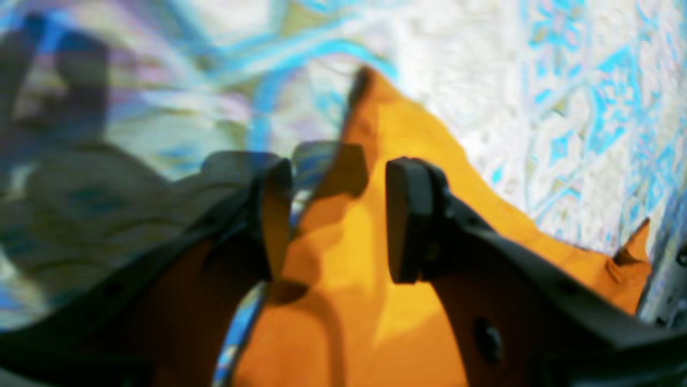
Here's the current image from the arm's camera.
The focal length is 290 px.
pixel x=516, y=235 depth estimate (millimeters) = 226
d_depth(pixel x=413, y=349, pixel x=336, y=141) (millimeters) = 66
true distance pixel x=265, y=370 to pixel x=19, y=189 (millimeters) = 130
